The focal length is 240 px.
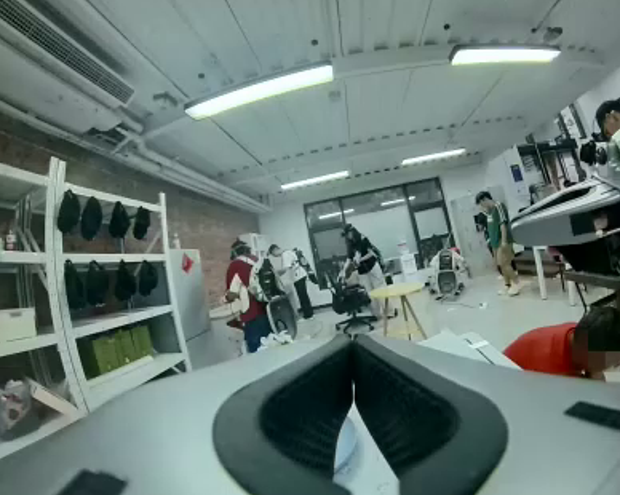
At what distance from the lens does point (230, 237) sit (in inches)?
181.03

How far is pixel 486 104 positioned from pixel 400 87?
1.673 m

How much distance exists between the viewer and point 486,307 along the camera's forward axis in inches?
113.65

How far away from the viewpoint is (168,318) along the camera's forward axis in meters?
2.038

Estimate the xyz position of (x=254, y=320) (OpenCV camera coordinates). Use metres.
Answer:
(-0.540, 0.708, 2.362)

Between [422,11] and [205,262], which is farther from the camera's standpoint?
[205,262]

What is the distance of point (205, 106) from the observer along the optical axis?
5.594ft

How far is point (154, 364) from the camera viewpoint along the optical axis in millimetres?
1781

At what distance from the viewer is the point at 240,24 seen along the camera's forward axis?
134.4 centimetres

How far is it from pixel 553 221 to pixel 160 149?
12.491 feet

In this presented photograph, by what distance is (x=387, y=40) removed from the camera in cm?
159.0

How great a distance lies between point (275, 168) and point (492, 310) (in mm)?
4020

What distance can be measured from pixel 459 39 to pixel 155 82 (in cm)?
285.4

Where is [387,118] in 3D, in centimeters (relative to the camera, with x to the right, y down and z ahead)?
(107.4, -183.4, 302.0)

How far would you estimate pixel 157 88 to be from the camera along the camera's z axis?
1.830 m

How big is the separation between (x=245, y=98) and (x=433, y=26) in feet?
5.711

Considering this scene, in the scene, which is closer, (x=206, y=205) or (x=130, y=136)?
(x=130, y=136)

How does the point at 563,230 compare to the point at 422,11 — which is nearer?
the point at 563,230

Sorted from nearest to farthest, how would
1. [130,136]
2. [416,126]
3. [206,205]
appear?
[130,136], [416,126], [206,205]

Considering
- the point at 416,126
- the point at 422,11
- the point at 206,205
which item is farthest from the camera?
the point at 206,205

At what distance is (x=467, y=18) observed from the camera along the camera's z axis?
1.226m

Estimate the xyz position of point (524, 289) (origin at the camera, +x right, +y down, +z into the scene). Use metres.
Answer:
(3.252, 0.769, 2.877)

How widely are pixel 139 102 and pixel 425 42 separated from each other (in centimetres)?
283.8
